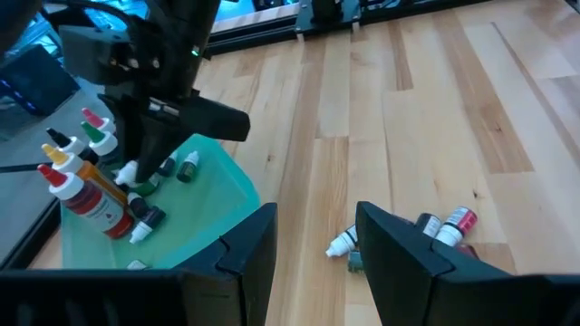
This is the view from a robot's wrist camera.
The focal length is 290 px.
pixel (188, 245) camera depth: 0.251 m
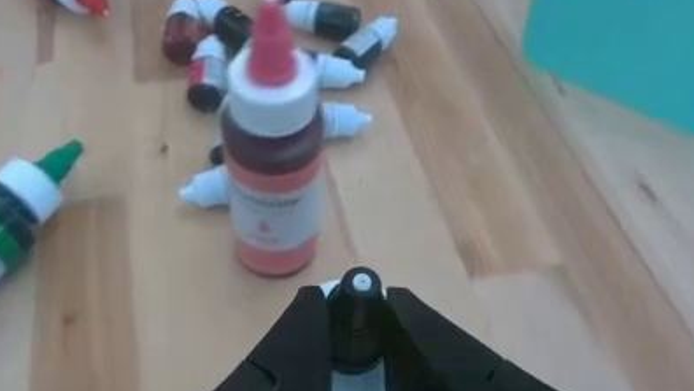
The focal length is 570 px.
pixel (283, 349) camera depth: 0.078 m
